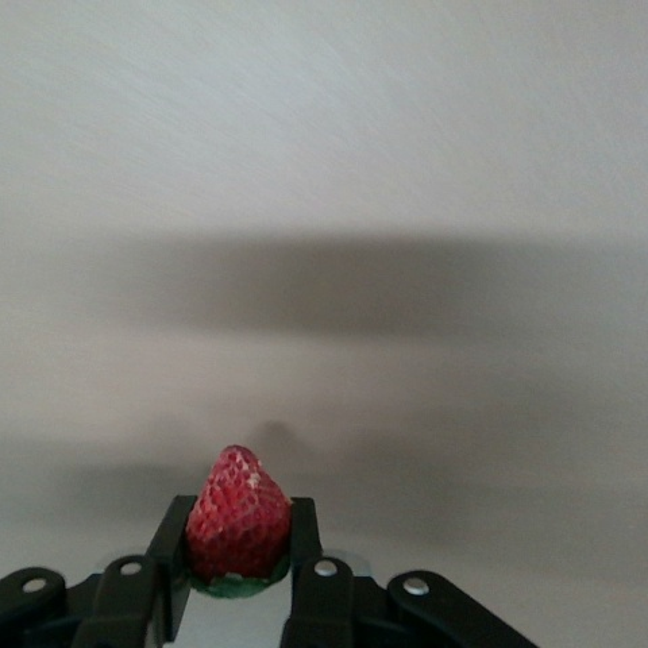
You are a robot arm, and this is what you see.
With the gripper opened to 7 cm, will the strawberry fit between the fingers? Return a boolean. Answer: True
